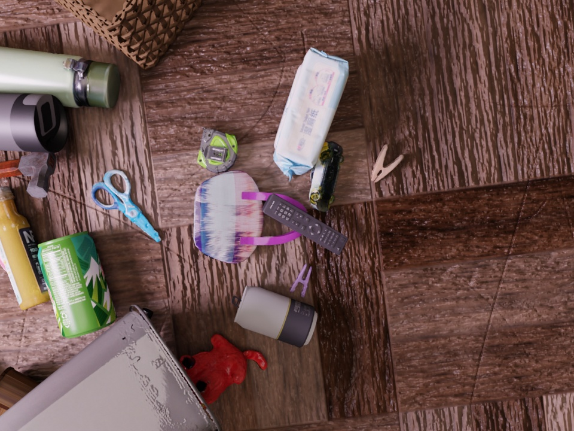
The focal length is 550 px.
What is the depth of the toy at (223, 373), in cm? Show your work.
Edge pixels: (200, 394), (262, 353)
Real size ≈ 11.3 cm
Size in pixels = √((262 - 200)² + (394 - 353)²) = 74 px
Depth = focal length · real size / size in pixels = 550 · 11.3 / 74 = 84.0 cm
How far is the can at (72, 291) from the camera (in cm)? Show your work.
Edge pixels: (62, 237), (91, 332)
Real size ≈ 14.9 cm
Size in pixels = √((91 - 62)² + (332 - 237)²) = 99 px
Depth = focal length · real size / size in pixels = 550 · 14.9 / 99 = 82.8 cm
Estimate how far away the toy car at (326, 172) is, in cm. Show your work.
Edge pixels: (332, 141), (316, 210)
Real size ≈ 10.6 cm
Size in pixels = √((332 - 316)² + (210 - 141)²) = 71 px
Depth = focal length · real size / size in pixels = 550 · 10.6 / 71 = 82.1 cm
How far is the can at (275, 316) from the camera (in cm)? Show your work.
Edge pixels: (239, 303), (314, 330)
Real size ≈ 12.0 cm
Size in pixels = √((314 - 239)² + (330 - 303)²) = 80 px
Depth = focal length · real size / size in pixels = 550 · 12.0 / 80 = 82.5 cm
